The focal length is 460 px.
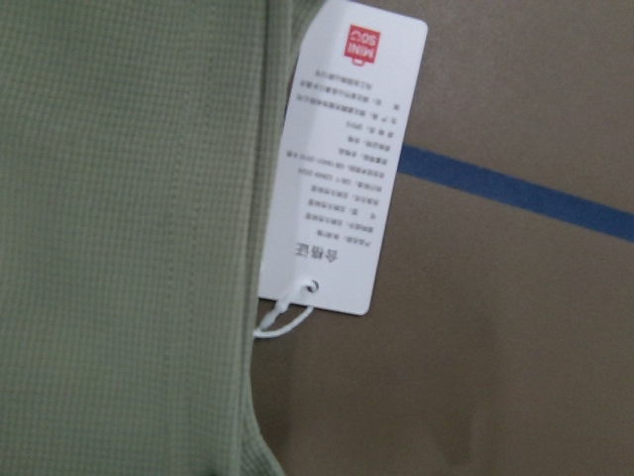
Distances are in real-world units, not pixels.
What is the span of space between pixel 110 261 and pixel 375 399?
96 mm

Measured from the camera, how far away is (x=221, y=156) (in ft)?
0.45

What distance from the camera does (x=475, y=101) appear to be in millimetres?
157

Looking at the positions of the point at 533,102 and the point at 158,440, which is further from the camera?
the point at 533,102

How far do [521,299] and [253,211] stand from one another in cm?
10.0

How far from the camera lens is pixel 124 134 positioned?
136mm

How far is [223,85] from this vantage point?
137mm

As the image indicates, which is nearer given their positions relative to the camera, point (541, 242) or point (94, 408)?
point (94, 408)

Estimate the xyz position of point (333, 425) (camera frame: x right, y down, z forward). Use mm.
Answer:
(5, 63, 153)

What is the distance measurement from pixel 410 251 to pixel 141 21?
0.11m

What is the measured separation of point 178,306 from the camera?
13.9cm

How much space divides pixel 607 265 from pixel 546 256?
0.03 metres

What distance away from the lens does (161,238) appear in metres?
0.14

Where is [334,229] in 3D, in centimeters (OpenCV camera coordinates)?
(0.5, -0.2, 15.1)

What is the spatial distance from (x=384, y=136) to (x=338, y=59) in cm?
2.9

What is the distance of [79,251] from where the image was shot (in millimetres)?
135

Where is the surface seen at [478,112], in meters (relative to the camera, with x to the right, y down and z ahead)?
(0.055, -0.043, 0.158)

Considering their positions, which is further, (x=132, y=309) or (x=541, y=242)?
(x=541, y=242)

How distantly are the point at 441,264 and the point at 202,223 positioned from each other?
0.264ft

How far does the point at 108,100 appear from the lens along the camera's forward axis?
136 mm

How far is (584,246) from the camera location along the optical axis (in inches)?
6.59
